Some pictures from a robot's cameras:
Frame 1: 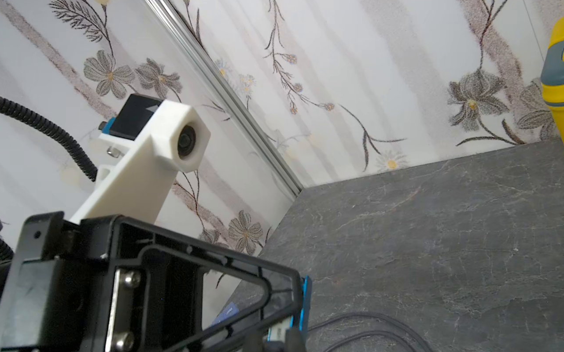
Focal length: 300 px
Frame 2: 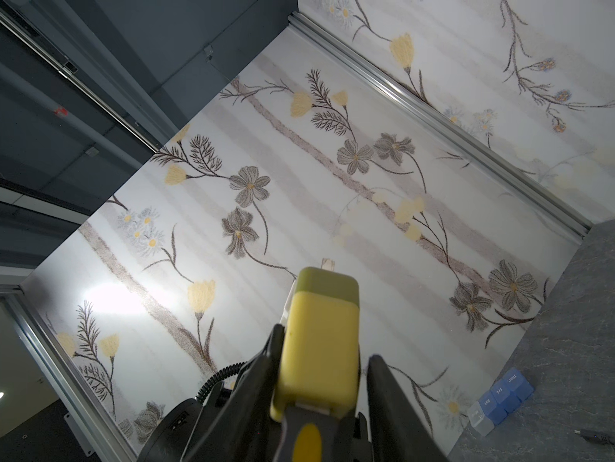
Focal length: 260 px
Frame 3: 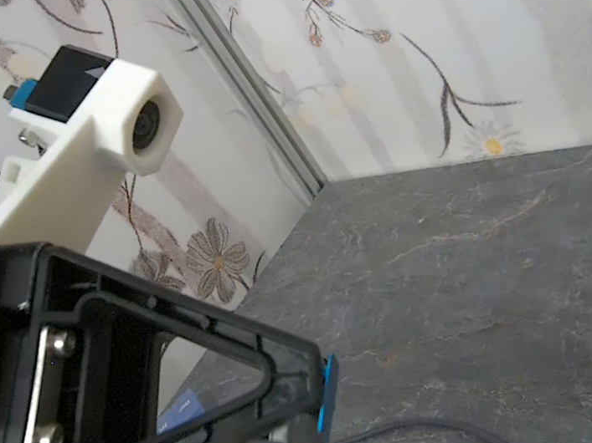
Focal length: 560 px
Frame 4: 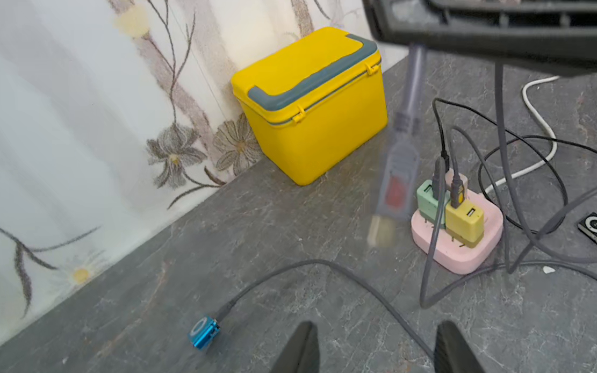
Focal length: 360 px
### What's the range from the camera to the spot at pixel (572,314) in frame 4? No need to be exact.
approx. 355 mm

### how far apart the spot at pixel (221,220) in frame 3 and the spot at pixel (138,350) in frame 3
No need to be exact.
approx. 685 mm

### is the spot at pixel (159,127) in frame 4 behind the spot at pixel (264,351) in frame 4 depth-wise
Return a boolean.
true

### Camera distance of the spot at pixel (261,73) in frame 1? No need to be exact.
approx. 730 mm

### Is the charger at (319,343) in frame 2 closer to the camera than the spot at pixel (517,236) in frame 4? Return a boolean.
true

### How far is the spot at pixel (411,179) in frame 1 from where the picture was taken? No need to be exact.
approx. 592 mm

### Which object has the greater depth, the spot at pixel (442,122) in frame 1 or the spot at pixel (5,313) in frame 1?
the spot at pixel (442,122) in frame 1

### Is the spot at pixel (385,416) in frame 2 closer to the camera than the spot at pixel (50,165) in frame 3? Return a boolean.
true

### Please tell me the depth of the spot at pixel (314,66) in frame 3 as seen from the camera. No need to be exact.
approx. 788 mm

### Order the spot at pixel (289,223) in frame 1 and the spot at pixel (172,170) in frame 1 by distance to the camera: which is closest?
the spot at pixel (172,170) in frame 1

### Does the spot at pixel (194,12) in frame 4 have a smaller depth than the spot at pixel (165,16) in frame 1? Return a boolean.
true

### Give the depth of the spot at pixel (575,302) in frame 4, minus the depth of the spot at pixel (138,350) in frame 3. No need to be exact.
189 mm

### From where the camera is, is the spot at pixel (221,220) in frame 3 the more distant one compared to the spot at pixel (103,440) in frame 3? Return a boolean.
true

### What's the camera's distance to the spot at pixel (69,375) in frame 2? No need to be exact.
approx. 620 mm

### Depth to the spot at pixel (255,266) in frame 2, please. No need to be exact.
approx. 652 mm

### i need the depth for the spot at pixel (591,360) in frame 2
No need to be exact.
approx. 362 mm

